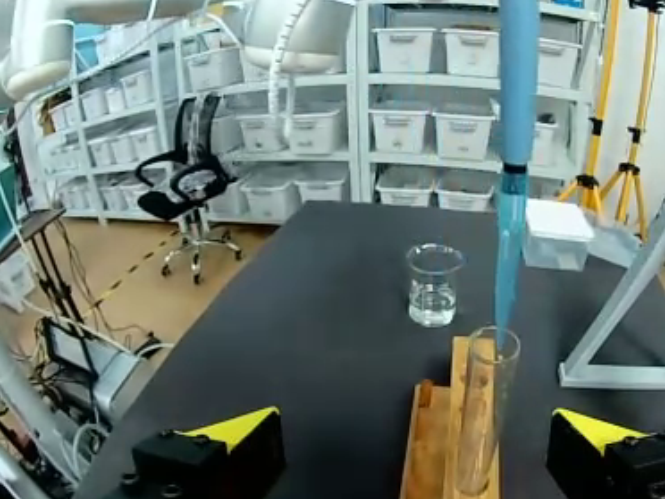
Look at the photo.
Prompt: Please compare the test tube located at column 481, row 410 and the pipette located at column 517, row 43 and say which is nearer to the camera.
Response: I'd say the pipette.

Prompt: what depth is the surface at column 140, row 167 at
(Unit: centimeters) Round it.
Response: I'd say 200 centimeters.

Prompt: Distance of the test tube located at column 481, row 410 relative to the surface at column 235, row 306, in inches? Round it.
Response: Estimated: 17 inches.

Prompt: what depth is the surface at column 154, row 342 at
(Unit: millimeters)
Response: Its depth is about 1623 millimeters.

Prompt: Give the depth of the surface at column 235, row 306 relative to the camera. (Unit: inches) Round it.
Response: Depth: 20 inches.

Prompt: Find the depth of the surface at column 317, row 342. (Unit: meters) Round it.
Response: Roughly 0.44 meters.

